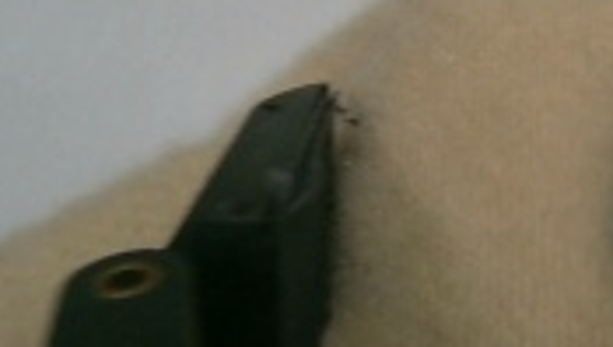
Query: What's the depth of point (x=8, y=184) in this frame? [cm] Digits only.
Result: 14.7
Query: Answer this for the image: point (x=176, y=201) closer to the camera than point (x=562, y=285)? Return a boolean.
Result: False
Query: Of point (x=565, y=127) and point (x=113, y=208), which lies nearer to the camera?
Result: point (x=565, y=127)
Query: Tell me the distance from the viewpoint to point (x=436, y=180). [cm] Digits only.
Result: 9.0
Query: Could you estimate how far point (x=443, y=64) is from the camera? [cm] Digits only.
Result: 9.8
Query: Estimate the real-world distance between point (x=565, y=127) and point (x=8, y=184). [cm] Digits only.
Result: 10.1
